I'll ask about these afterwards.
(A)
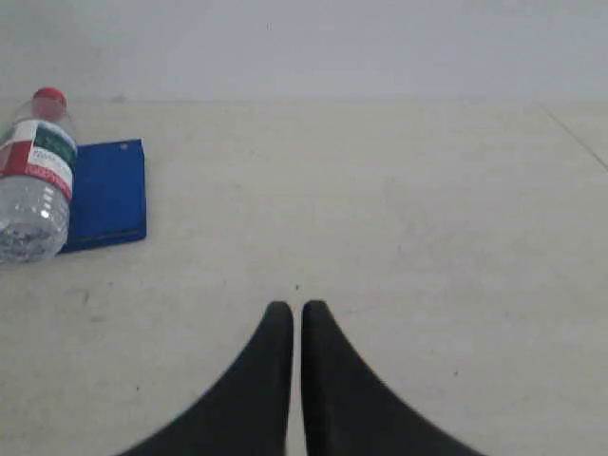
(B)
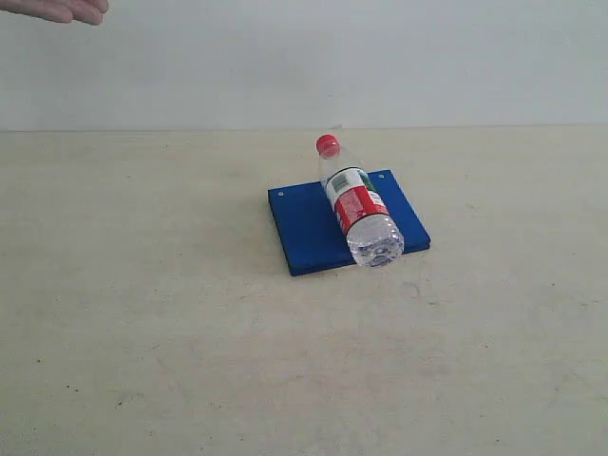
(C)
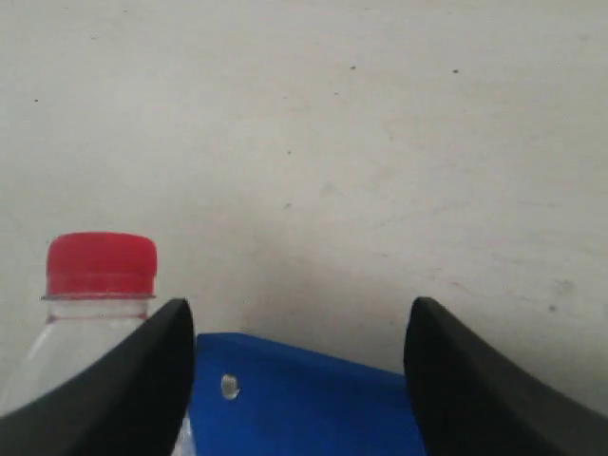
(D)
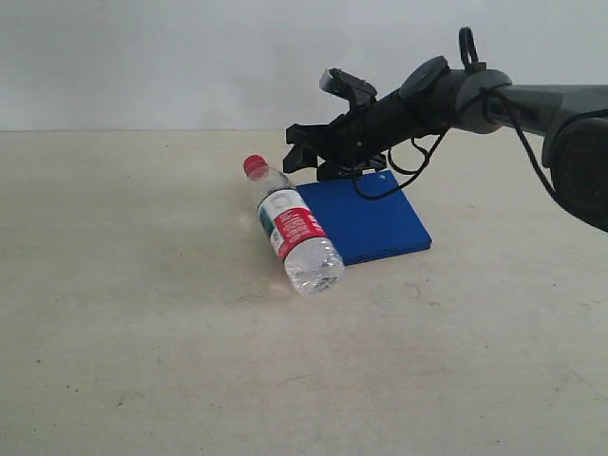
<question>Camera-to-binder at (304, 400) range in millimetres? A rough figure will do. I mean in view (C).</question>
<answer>The camera's distance to the binder at (304, 400) comes out to 145mm.</answer>
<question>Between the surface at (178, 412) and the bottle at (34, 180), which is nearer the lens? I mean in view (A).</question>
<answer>The bottle at (34, 180) and the surface at (178, 412) differ in depth, and the closer of them is the surface at (178, 412).</answer>
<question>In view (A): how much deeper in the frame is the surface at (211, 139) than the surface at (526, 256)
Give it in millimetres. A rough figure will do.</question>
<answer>Behind the surface at (526, 256), at a greater camera distance, sits the surface at (211, 139), by 170mm.</answer>
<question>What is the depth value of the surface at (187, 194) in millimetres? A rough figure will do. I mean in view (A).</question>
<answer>The z-distance from the camera to the surface at (187, 194) is 474mm.</answer>
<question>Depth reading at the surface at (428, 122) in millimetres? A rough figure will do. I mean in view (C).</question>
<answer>The camera's distance to the surface at (428, 122) comes out to 156mm.</answer>
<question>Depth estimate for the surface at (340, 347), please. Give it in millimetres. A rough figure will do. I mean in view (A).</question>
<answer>From the lens, the surface at (340, 347) is about 92mm away.</answer>
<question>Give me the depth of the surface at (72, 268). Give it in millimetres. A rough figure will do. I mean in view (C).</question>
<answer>The surface at (72, 268) has a depth from the camera of 121mm.</answer>
